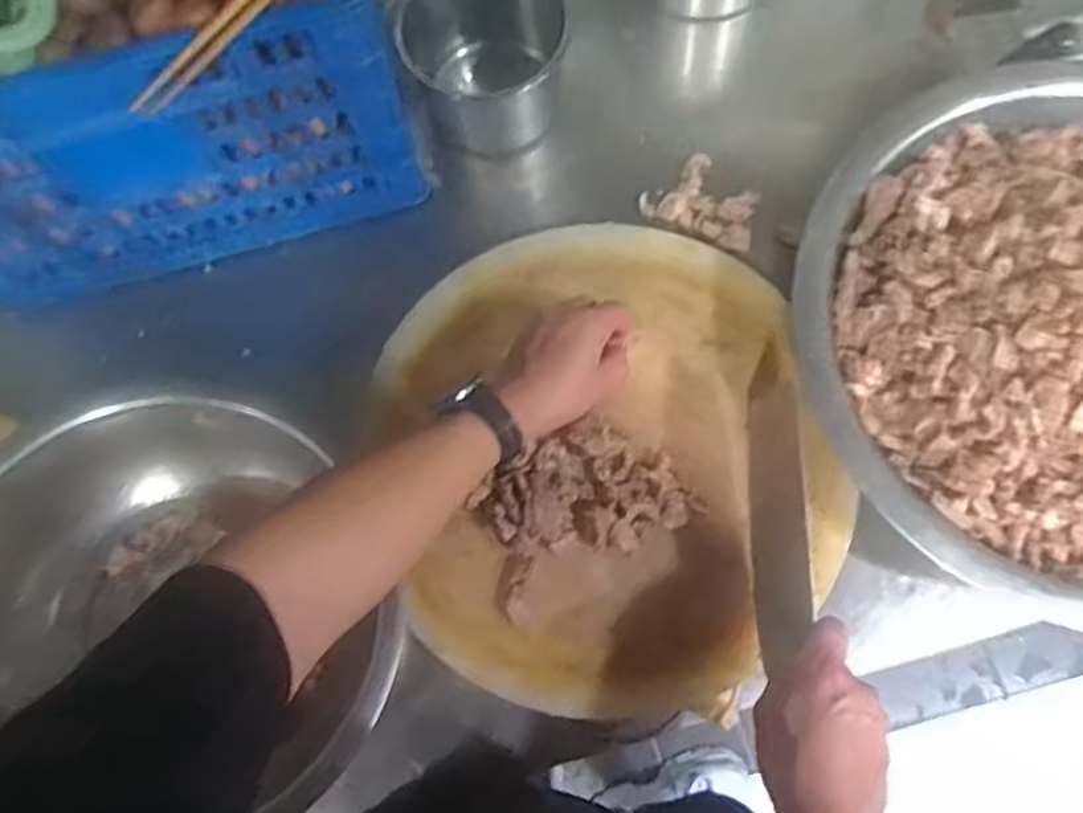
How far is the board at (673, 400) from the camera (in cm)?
65.9
